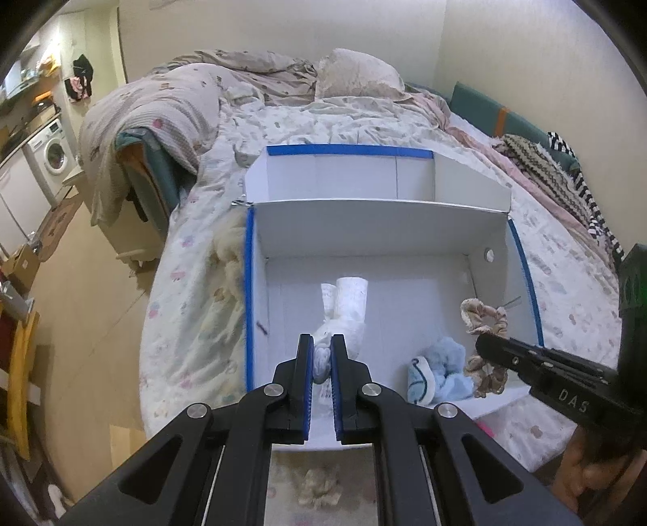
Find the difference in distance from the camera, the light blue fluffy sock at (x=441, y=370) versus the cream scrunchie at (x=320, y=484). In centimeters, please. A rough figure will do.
The additional distance from the camera to the light blue fluffy sock at (x=441, y=370), beyond the cream scrunchie at (x=320, y=484), is 7 cm.
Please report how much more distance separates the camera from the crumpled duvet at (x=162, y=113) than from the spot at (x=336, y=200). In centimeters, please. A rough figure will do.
The front-to-back separation from the spot at (x=336, y=200) back to the crumpled duvet at (x=162, y=113) is 10 cm.
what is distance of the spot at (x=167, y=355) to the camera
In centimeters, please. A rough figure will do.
The spot at (x=167, y=355) sits 29 cm from the camera.
